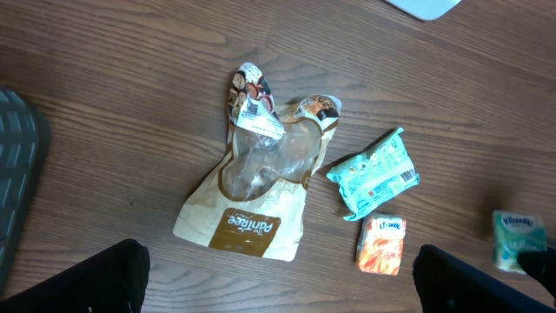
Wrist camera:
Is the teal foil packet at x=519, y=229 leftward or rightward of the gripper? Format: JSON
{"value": "right"}

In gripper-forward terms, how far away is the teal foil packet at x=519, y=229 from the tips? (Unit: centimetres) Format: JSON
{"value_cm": 21.2}

